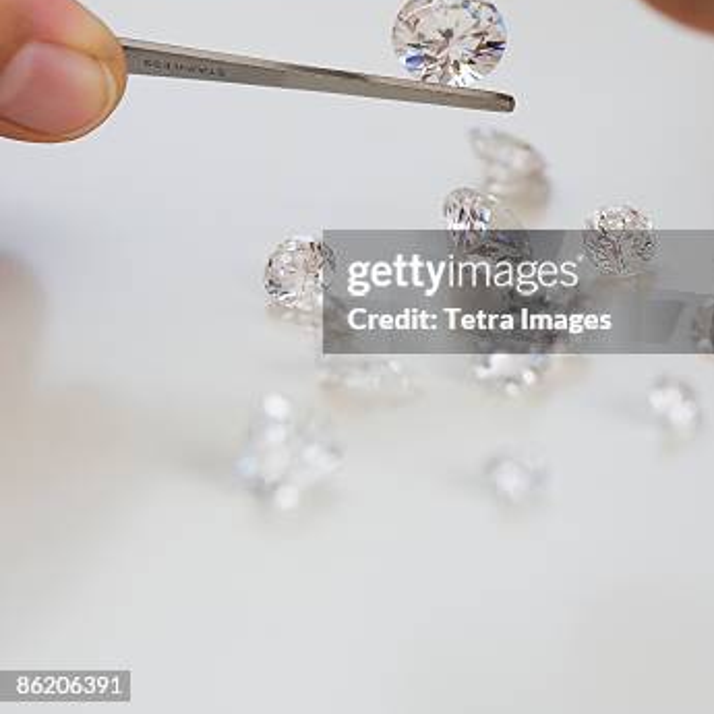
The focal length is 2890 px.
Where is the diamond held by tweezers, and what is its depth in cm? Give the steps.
Location: (450, 36)
Opposite edges: (392, 36), (506, 38)
Size in the image = √((506 - 392)² + (38 - 36)²) = 114 px
True size ≈ 1.3 cm
Depth = focal length × true size / size in the image = 2890 × 1.3 / 114 = 33.0 cm
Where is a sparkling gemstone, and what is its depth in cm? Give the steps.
Location: (286, 454)
Opposite edges: (284, 510), (286, 398)
Size in the image = √((286 - 284)² + (510 - 398)²) = 112 px
True size ≈ 1.2 cm
Depth = focal length × true size / size in the image = 2890 × 1.2 / 112 = 31.0 cm
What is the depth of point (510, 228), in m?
0.345
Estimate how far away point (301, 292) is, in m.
0.337
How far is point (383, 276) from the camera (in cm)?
34.3
